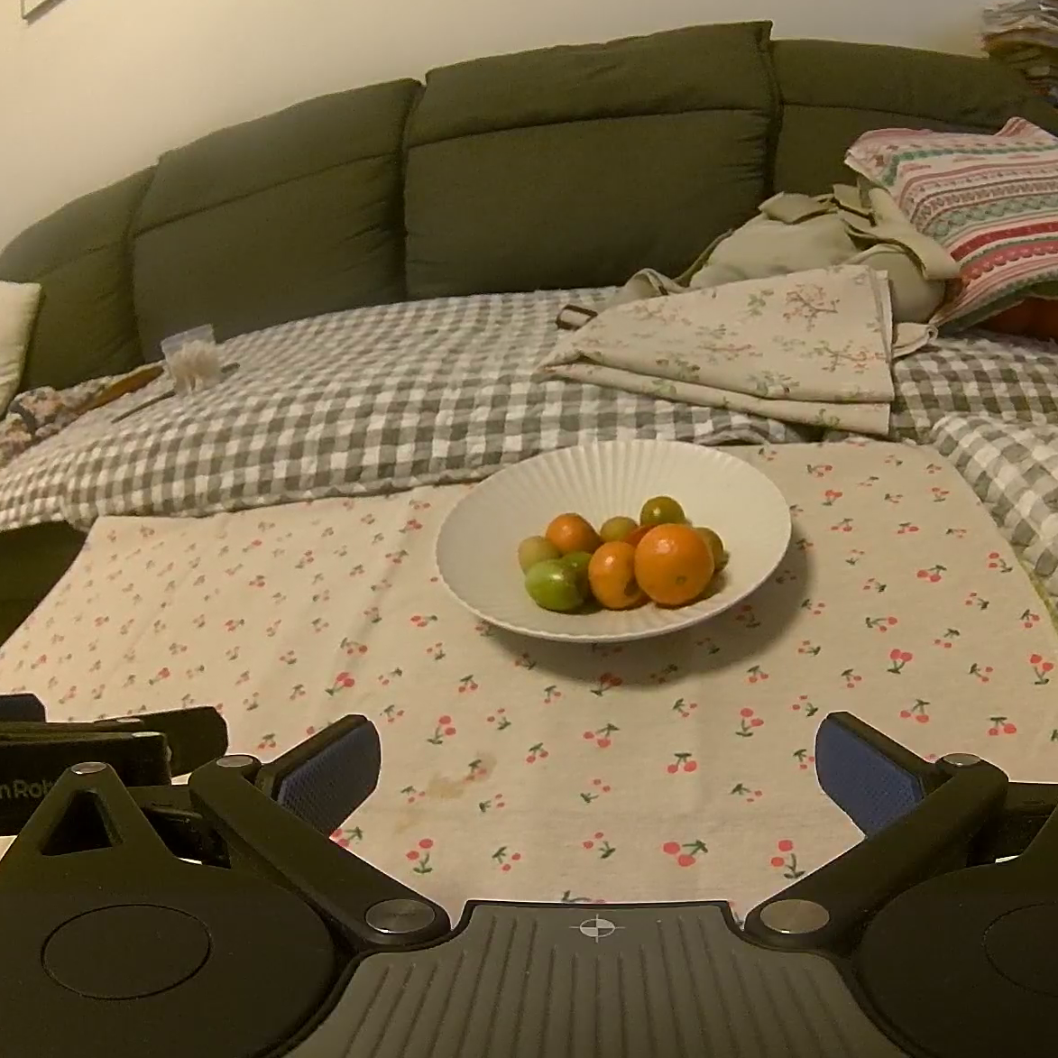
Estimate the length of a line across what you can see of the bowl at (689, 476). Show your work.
Actual size: about 21.0 cm
Opposite edges: (438, 568), (790, 517)
Apparent size = sqrt((790 - 438)^2 + (568 - 517)^2) = 356 px
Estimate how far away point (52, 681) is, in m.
0.39
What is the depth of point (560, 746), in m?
0.31
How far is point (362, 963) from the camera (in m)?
0.05
